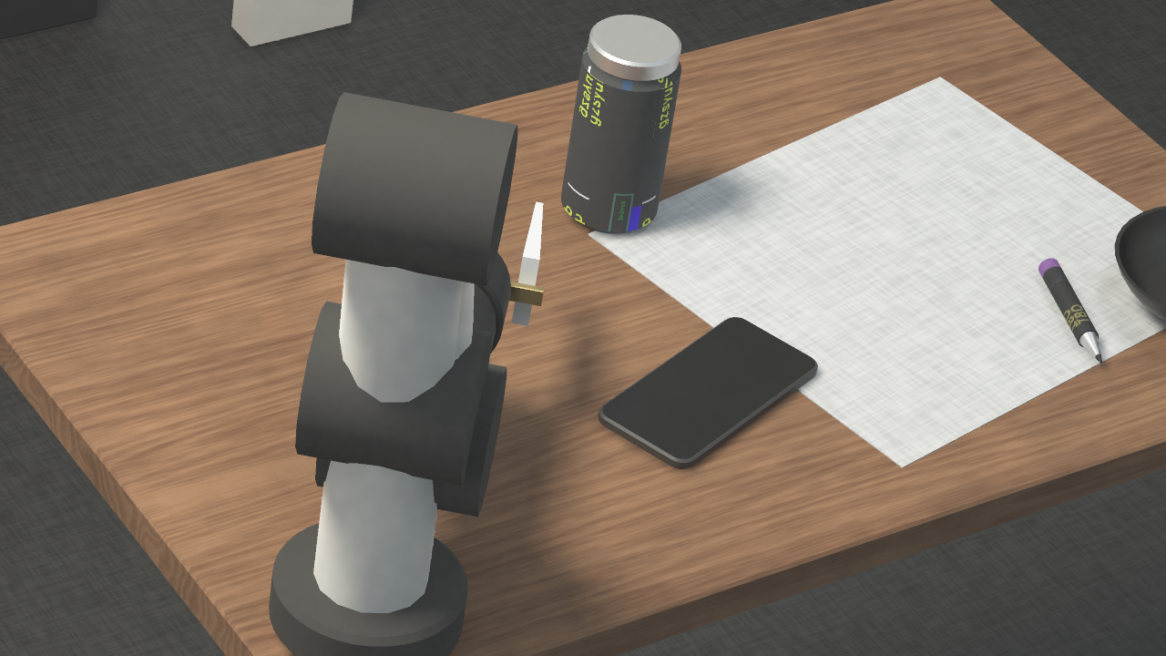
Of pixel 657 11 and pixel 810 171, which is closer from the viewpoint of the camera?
pixel 810 171

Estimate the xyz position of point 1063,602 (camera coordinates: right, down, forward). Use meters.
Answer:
(0.442, 0.253, 3.637)

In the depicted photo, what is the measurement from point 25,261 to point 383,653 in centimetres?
45.3

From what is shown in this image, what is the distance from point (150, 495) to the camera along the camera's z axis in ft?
7.989

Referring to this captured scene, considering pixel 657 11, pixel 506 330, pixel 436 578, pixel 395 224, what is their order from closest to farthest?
pixel 395 224, pixel 436 578, pixel 506 330, pixel 657 11

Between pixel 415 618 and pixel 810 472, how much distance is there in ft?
1.091

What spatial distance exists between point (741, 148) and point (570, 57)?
1.449 metres

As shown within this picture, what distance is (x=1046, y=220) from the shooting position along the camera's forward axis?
2.793 meters

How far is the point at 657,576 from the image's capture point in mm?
2436

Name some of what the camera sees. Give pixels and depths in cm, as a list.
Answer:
- jar (621, 124): 265.2 cm
- phone (708, 393): 257.3 cm

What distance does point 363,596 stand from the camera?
2314 mm

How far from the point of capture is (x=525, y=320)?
8.177 ft

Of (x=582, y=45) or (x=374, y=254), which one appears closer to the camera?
(x=374, y=254)

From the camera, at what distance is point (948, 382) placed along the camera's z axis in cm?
262.9

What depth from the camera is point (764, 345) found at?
262.1 centimetres

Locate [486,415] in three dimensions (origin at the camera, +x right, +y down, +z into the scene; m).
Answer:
(-0.055, 0.051, 2.274)

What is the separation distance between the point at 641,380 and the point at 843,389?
0.138 meters

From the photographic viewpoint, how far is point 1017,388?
263.3 centimetres
